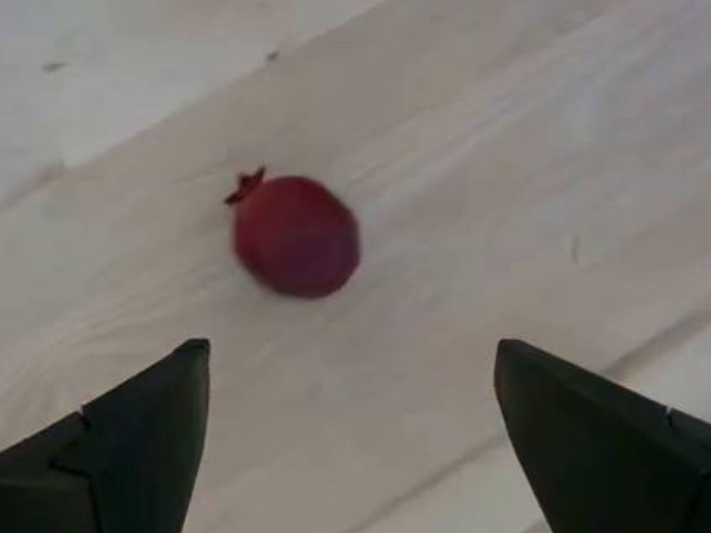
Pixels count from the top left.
depth of the surface at x=363, y=120	0.225 m.
lens-to-surface at x=375, y=387 distance	0.236 m.
depth at the surface at x=565, y=517	0.087 m.
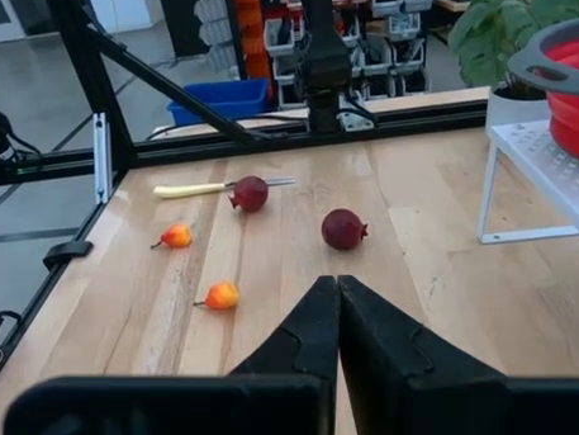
depth of the surface at x=139, y=272	0.494 m.
lens-to-surface at x=357, y=320 distance	0.079 m.
depth at the surface at x=566, y=155	0.331 m.
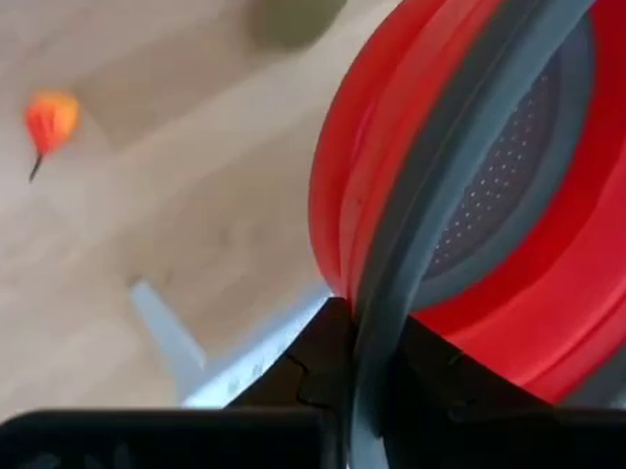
depth of the surface at x=218, y=145	0.331 m.
lens-to-surface at x=24, y=284 distance	0.287 m.
depth at the surface at x=11, y=23	0.240 m.
